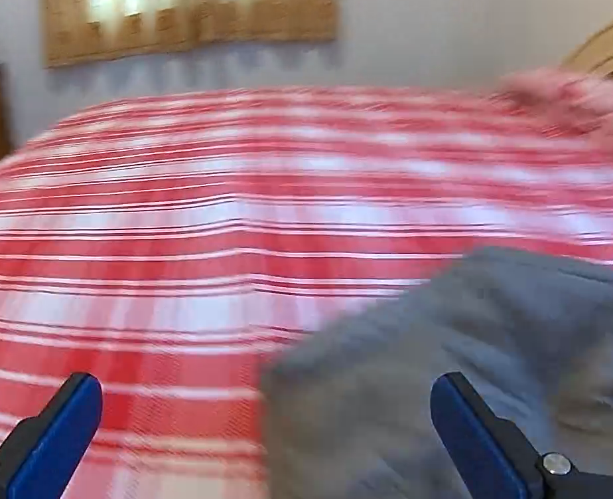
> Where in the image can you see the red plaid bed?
195,212
